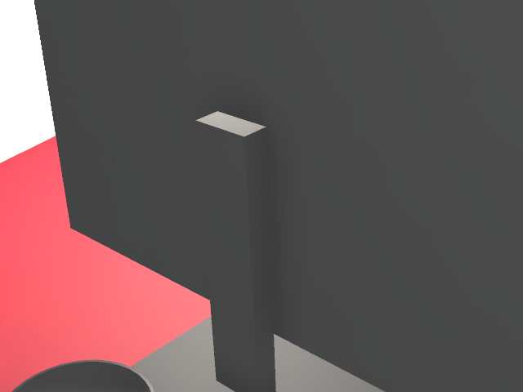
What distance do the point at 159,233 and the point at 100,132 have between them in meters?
0.12

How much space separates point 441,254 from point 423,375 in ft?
0.37

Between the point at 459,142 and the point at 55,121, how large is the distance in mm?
492

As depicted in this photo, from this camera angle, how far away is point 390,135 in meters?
0.60

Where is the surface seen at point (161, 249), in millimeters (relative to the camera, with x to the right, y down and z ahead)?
(-100, 54, 853)

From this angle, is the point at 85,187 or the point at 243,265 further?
the point at 85,187

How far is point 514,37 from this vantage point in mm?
505

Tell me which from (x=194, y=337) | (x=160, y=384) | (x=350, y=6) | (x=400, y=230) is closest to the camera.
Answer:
(x=350, y=6)

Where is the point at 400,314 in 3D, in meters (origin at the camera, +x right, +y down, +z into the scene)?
(0.107, 0.091, 0.654)

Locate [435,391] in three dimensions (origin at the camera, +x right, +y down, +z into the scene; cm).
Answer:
(13.4, 15.1, 65.9)

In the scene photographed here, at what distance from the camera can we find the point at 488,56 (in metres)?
0.52

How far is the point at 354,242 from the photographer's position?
0.66 meters

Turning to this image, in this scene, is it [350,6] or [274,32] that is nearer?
[350,6]

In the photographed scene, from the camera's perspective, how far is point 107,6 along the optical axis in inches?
30.23

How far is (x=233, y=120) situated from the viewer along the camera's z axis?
694 mm

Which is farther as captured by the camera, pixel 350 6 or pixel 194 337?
pixel 194 337

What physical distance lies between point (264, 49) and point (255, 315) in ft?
0.77

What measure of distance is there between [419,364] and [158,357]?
0.988 ft

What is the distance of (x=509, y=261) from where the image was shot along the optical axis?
56.7cm

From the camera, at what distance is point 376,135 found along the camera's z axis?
0.61m

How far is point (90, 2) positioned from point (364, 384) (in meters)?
0.44

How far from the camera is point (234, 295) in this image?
74.9 centimetres

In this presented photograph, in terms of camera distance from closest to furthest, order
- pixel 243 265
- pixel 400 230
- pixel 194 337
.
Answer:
pixel 400 230
pixel 243 265
pixel 194 337
